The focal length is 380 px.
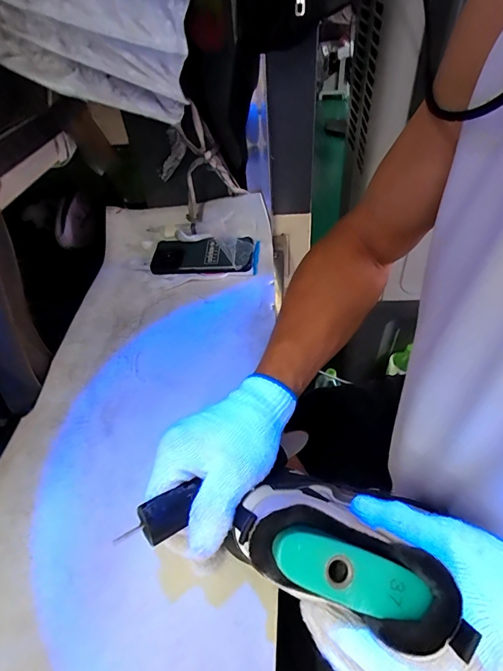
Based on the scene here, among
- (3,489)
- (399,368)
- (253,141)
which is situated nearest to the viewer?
(3,489)

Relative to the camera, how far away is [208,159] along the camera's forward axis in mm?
555

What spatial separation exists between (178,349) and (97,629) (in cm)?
30.2

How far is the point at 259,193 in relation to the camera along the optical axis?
626mm

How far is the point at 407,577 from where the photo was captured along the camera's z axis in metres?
0.221

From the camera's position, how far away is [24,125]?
0.459 meters

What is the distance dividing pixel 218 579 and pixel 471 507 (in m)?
0.215

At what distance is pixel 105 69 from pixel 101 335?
315 mm

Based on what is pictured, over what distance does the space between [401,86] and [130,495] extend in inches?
27.39

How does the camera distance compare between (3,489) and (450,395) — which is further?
(3,489)

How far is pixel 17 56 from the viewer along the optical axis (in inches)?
14.36

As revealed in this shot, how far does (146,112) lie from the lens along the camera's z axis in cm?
42.7

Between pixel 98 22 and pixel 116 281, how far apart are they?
0.351 meters

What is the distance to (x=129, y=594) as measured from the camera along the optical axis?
0.307 metres

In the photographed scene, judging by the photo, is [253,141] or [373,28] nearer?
[253,141]

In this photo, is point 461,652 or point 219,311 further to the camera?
point 219,311

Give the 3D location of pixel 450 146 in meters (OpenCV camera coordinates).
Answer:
(0.156, -0.149, 0.300)

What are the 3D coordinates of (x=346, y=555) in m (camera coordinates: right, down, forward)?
(0.055, 0.126, 0.219)

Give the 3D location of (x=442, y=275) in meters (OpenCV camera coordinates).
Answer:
(0.141, -0.044, 0.281)

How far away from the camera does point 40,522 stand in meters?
0.357

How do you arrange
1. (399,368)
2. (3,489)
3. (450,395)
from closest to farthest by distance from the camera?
1. (450,395)
2. (3,489)
3. (399,368)

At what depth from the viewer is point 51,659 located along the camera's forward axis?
0.280m

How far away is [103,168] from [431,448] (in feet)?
2.044
